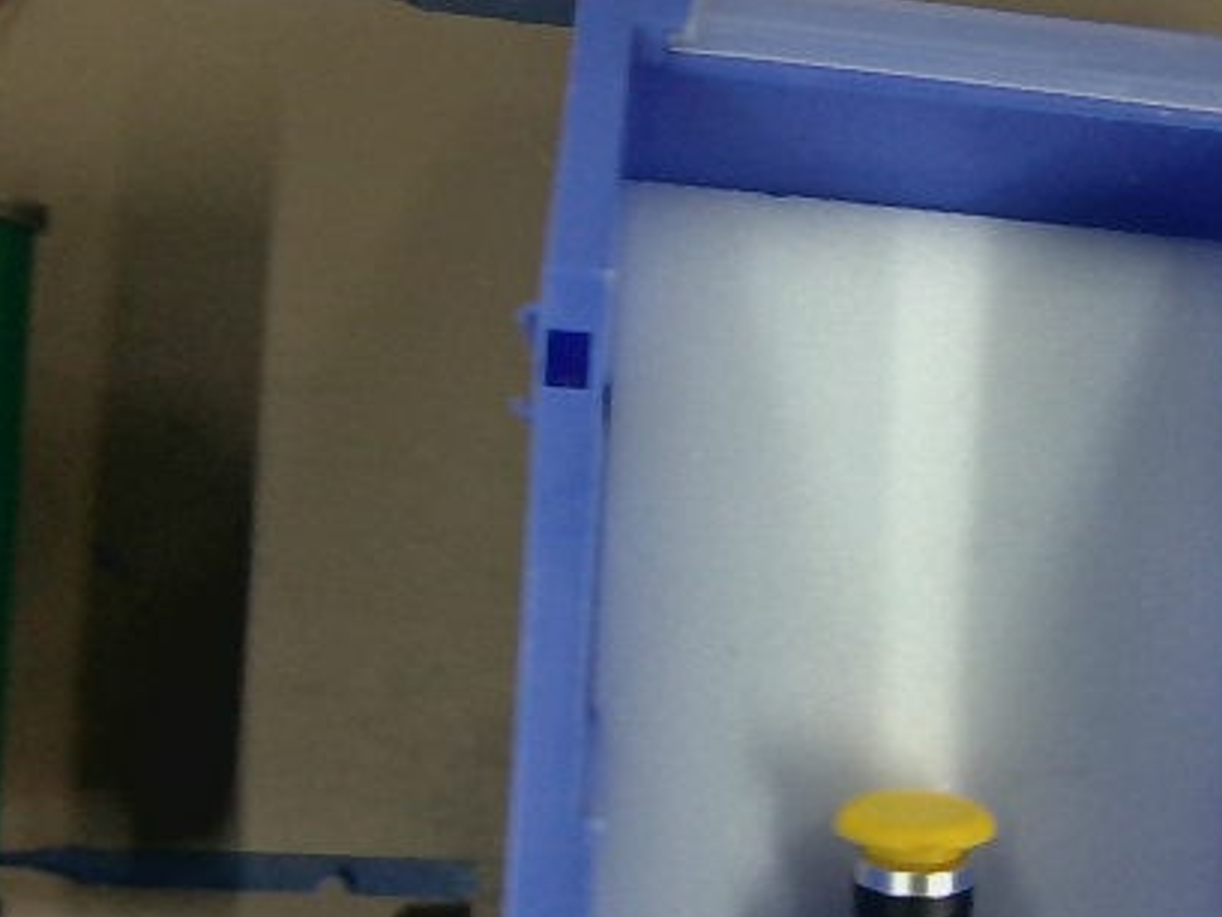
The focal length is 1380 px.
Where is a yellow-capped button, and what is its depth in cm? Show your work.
Pixel: (912, 831)
Opposite edges: (837, 831), (995, 831)
Apparent size = 995 − 837 = 158 px
True size ≈ 4.2 cm
Distance = focal length × true size ÷ apparent size = 1380 × 4.2 ÷ 158 = 36.7 cm
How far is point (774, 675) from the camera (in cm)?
38.5
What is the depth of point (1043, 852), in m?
0.391
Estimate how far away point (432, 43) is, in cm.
38.8
